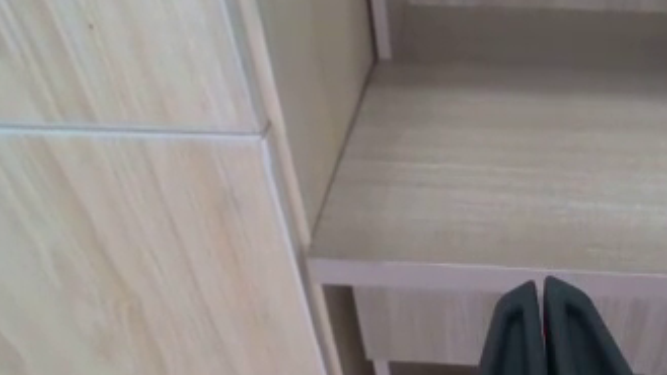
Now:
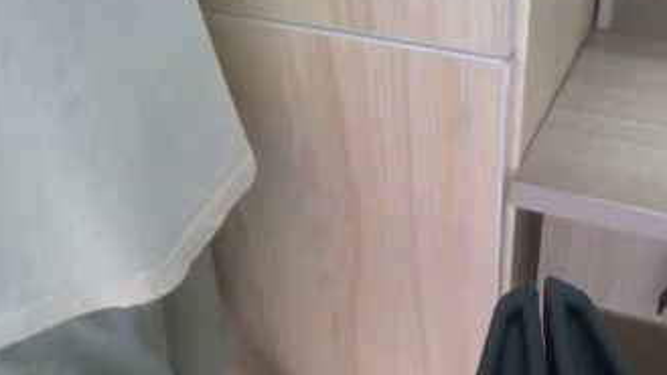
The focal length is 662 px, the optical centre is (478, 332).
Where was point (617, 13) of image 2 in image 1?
[397, 40]
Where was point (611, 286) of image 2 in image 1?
[443, 343]
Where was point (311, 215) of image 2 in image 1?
[89, 328]
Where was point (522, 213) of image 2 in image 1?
[329, 289]
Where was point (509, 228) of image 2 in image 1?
[320, 305]
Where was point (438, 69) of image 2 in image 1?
[186, 155]
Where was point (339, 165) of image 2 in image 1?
[104, 271]
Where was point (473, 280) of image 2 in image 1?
[295, 363]
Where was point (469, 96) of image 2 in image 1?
[230, 178]
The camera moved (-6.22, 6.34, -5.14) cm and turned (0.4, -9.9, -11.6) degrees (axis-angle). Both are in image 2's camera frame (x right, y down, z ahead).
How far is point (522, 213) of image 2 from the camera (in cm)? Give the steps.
Match in image 1: (329, 289)
Lens distortion: small
With the camera's turn undone = (329, 289) rotated by (-0.4, 9.9, 11.6) degrees = (456, 277)
Disparity in x = 456 - 522 = -66 px
Pixels from centre = 456 - 478 = -22 px
Depth = (focal length · move right - pixels from centre · move ahead) / disparity = (662 · (-6.22) - (-22) · (-5.14)) / (-66) = (-4117.64 - 113.08) / (-66) = -4230.72 / (-66) = 64.1 cm
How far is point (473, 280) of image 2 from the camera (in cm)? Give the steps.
Match in image 1: (295, 363)
Lens distortion: small
With the camera's turn undone = (295, 363) rotated by (-0.4, 9.9, 11.6) degrees = (410, 342)
Disparity in x = 410 - 473 = -63 px
Pixels from centre = 410 - 478 = -68 px
Depth = (focal length · move right - pixels from centre · move ahead) / disparity = (662 · (-6.22) - (-68) · (-5.14)) / (-63) = (-4117.64 - 349.52) / (-63) = -4467.16 / (-63) = 70.9 cm
